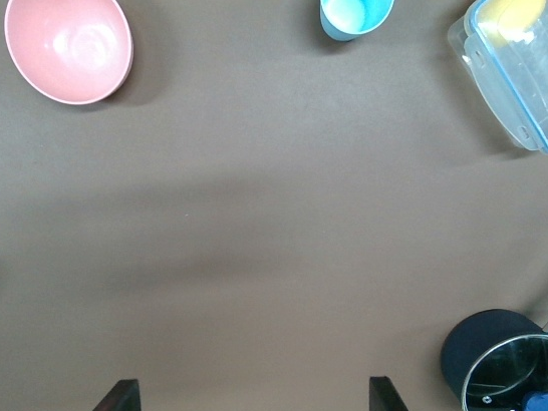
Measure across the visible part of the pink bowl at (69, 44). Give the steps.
Physical size ~ 13.4 cm
Edges: (9, 51), (131, 51)
Apparent size = 131 - 9 = 122 px
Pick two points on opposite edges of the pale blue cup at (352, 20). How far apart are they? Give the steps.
Physical size ~ 6.9 cm
Edges: (321, 20), (384, 20)
Apparent size = 384 - 321 = 63 px
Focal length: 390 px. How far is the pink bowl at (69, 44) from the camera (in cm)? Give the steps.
Distance from the camera = focal length * physical size / apparent size = 390 * 13.4 / 122 = 42.8 cm
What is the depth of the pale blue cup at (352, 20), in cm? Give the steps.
Distance from the camera = focal length * physical size / apparent size = 390 * 6.9 / 63 = 42.7 cm
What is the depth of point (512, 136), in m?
0.47
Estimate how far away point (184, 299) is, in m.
0.56
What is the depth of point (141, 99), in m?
0.49
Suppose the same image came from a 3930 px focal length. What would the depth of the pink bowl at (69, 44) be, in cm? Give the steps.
Distance from the camera = focal length * physical size / apparent size = 3930 * 13.4 / 122 = 431.7 cm
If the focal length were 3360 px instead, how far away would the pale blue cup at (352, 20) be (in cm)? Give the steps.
Distance from the camera = focal length * physical size / apparent size = 3360 * 6.9 / 63 = 368.0 cm
